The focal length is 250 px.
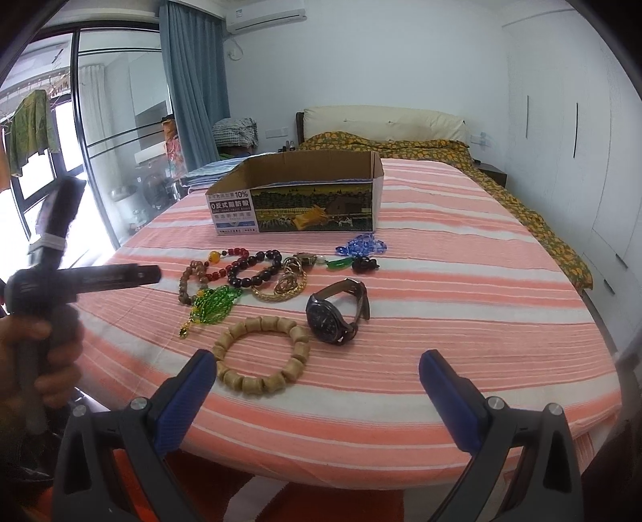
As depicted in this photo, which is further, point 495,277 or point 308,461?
point 495,277

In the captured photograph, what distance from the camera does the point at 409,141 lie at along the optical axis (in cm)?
200.1

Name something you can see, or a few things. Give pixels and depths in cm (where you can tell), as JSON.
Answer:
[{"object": "pale wooden bead bracelet", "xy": [263, 351]}, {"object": "dark bead bracelet", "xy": [254, 269]}, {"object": "gold chain", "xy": [289, 287]}, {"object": "wristwatch", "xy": [337, 311], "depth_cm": 20.5}, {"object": "open cardboard box", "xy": [297, 200], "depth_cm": 35.5}]

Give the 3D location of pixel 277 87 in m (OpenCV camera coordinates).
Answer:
(-0.416, -2.028, 2.042)

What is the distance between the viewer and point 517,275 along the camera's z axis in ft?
0.850

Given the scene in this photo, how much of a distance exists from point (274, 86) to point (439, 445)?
2937mm

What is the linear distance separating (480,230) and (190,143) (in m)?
2.035

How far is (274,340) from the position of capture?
8.85 inches

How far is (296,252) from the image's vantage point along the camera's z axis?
0.346 metres

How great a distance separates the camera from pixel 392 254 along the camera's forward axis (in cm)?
32.1

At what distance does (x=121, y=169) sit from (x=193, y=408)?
3.536 m

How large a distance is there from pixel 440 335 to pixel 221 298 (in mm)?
235

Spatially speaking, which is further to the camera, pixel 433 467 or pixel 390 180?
pixel 390 180

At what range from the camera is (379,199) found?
0.356 m

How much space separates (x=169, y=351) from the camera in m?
0.217

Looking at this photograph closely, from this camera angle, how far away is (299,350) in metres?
0.200

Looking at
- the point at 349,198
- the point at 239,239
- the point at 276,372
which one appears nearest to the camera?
the point at 276,372

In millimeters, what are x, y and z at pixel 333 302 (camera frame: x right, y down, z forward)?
(17, 26, 261)
